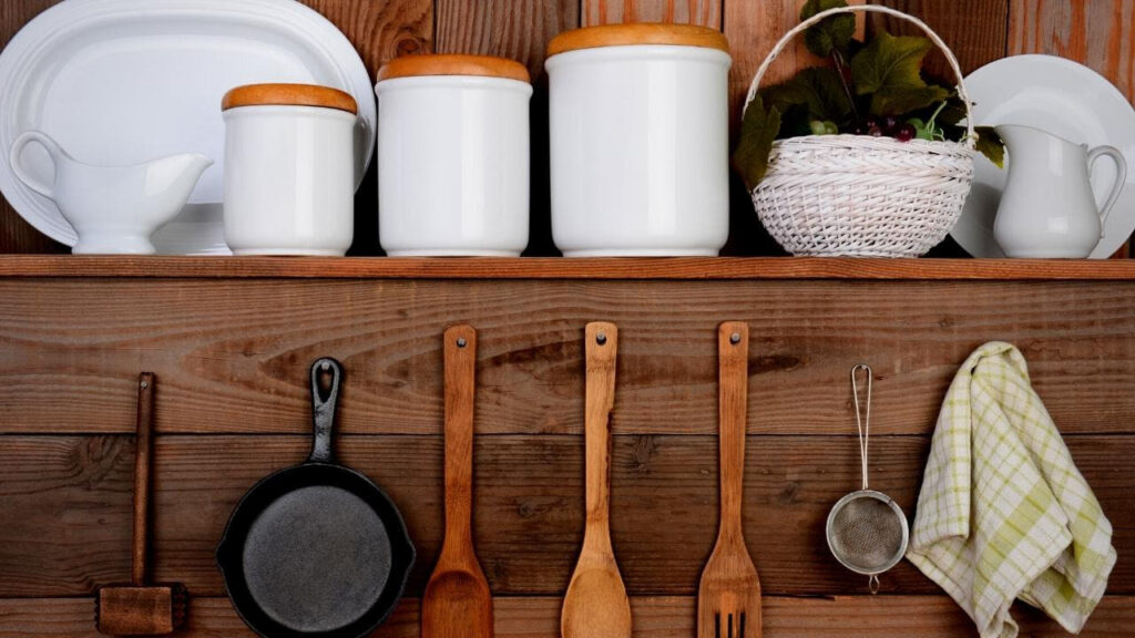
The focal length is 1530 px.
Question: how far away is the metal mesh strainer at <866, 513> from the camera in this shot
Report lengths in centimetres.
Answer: 143.6 cm

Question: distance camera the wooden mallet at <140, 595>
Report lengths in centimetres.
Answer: 139.9 cm

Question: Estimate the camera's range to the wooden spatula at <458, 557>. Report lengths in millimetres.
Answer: 1415 mm

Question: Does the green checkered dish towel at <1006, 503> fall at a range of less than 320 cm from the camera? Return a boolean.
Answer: True

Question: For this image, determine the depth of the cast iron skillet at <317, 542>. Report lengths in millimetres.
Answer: 1420 mm

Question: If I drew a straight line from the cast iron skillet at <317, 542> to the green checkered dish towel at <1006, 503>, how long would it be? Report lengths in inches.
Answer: 24.9 in

